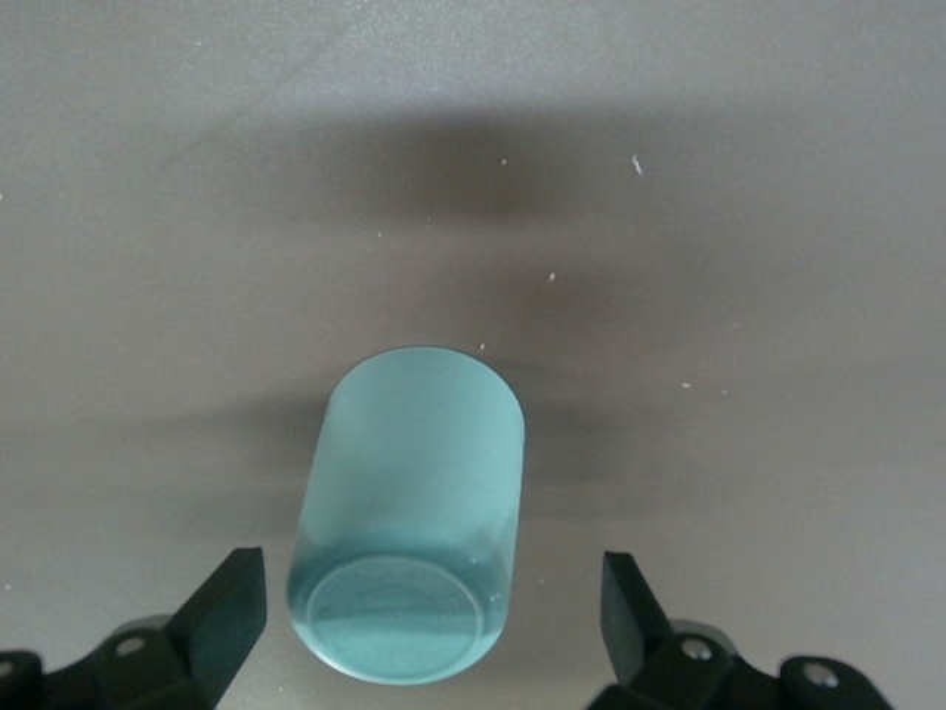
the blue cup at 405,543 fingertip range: 37 millimetres
